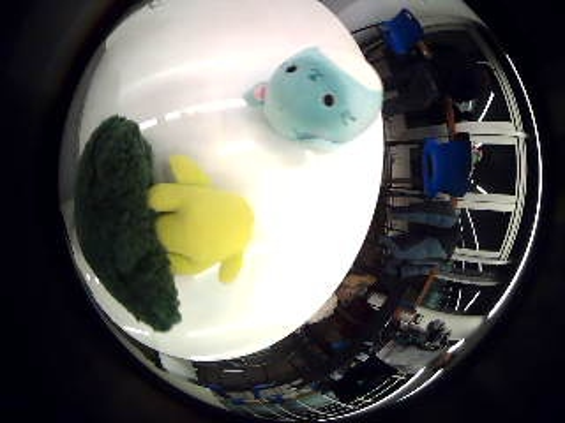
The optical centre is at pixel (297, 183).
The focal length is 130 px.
Prompt: Which sits further from the lens, the spot at (401, 272) or the spot at (235, 215)?
A. the spot at (401, 272)
B. the spot at (235, 215)
Response: A. the spot at (401, 272)

Prompt: What's the camera's distance to the spot at (292, 166)?
A. 4 in
B. 6 in
Response: B. 6 in

Prompt: the depth at the spot at (290, 115)?
A. 4 in
B. 12 in
C. 7 in
D. 2 in
Response: A. 4 in

Prompt: Camera distance of the spot at (315, 222)?
A. 2 in
B. 4 in
C. 1 in
D. 7 in
Response: D. 7 in

Prompt: Estimate the camera's range to the spot at (311, 66).
A. 2 in
B. 3 in
Response: B. 3 in

Prompt: dist the spot at (290, 115) to the spot at (401, 272)?
A. 33 in
B. 99 in
C. 19 in
D. 57 in
Response: D. 57 in

Prompt: distance from camera to the spot at (290, 214)?
A. 9 in
B. 3 in
C. 4 in
D. 6 in
Response: D. 6 in

